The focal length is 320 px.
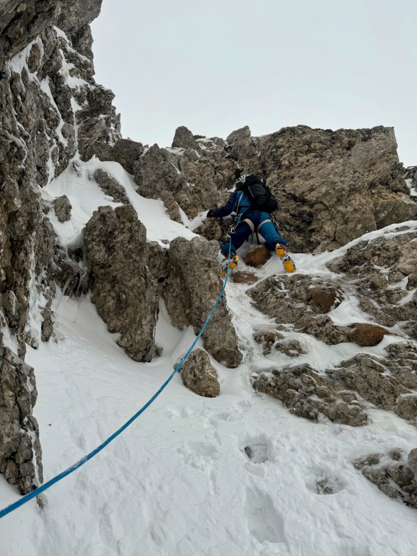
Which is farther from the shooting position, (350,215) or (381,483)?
(350,215)

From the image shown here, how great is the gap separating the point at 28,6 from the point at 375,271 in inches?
389

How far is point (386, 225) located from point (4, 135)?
45.5ft

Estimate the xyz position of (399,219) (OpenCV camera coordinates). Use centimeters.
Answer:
(802, -245, 1334)

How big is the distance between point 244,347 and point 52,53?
1211cm

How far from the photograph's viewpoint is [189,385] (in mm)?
7426

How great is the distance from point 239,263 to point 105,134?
10.8 metres

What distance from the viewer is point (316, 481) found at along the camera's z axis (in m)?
4.59

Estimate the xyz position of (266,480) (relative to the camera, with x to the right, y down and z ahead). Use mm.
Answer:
(817, 2834, 4449)

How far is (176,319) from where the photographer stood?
9133 mm

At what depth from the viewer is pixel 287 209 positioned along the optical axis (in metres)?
15.1

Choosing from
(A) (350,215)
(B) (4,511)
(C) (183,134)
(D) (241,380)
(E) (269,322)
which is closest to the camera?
(B) (4,511)

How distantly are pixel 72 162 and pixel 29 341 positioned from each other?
37.9ft

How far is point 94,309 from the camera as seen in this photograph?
27.9 ft

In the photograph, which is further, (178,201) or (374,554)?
(178,201)

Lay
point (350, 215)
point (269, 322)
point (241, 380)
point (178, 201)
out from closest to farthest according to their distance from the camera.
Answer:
point (241, 380) < point (269, 322) < point (350, 215) < point (178, 201)

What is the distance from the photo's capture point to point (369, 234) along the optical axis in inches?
440

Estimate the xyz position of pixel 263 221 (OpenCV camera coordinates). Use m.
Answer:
(2.24, -2.32, 12.98)

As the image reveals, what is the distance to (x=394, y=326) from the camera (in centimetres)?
816

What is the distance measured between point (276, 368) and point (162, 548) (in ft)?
16.1

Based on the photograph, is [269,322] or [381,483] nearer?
[381,483]

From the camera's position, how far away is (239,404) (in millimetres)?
6828

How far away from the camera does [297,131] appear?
17.3 meters
